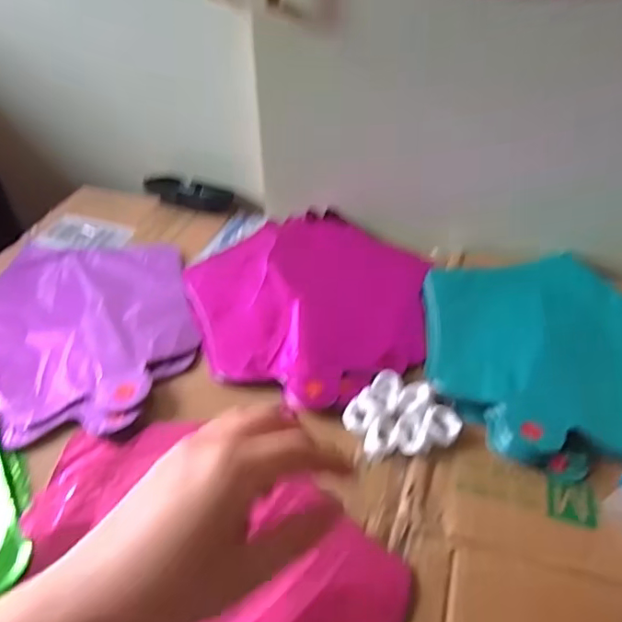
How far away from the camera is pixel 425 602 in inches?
13.25

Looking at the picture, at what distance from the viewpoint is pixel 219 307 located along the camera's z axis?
0.53 m

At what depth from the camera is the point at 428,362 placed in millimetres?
480

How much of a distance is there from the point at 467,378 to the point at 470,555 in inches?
5.69

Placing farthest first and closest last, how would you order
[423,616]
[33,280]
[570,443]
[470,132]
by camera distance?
[470,132] > [33,280] > [570,443] > [423,616]

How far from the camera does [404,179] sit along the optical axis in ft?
2.52

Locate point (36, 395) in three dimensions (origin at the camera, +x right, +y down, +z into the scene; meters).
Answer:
(-0.222, 0.068, 0.442)

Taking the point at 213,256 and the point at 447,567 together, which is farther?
the point at 213,256

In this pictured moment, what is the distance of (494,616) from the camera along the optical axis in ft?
1.09

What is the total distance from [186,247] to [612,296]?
44.9 centimetres

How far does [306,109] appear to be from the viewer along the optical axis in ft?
2.45

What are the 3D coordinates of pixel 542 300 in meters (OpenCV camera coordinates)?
(0.224, -0.010, 0.529)

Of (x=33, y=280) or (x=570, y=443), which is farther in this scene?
(x=33, y=280)

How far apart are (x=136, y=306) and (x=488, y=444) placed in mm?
337

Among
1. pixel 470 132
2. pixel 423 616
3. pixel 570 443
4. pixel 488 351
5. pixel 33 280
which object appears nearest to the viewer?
pixel 423 616

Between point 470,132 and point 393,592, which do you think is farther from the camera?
point 470,132

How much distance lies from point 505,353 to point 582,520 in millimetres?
147

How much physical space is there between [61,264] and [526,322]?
1.578 feet

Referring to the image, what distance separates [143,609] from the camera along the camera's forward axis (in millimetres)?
192

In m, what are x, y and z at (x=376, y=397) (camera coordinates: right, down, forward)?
(0.053, 0.069, 0.436)

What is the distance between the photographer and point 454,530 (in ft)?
1.22

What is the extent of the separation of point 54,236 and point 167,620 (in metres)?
0.54

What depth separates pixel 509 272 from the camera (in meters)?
0.57
